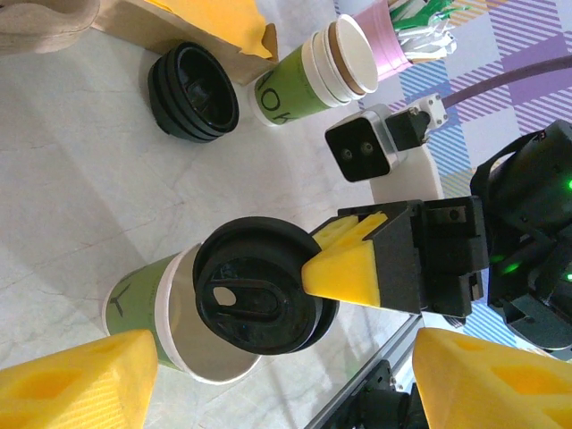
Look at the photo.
Query: If you measured from the camera, would point 493,99 or point 311,354 be closer?
[A] point 493,99
[B] point 311,354
Result: [B] point 311,354
Query: Looking at this photo, is point 290,97 or point 349,120 farther from where the picture was taken?
[A] point 290,97
[B] point 349,120
Result: [A] point 290,97
Query: what depth is point 56,267 at
[A] 247 mm
[B] 58 mm
[C] 120 mm
[D] 511 mm
Result: [A] 247 mm
Query: Is it point 251,209 or point 354,109 that's farther from the camera?
[A] point 251,209
[B] point 354,109
Result: [B] point 354,109
Query: Measure how far point 251,209 and point 311,354 are from each other.
[A] 333 mm
[B] 200 mm
Result: [B] 200 mm
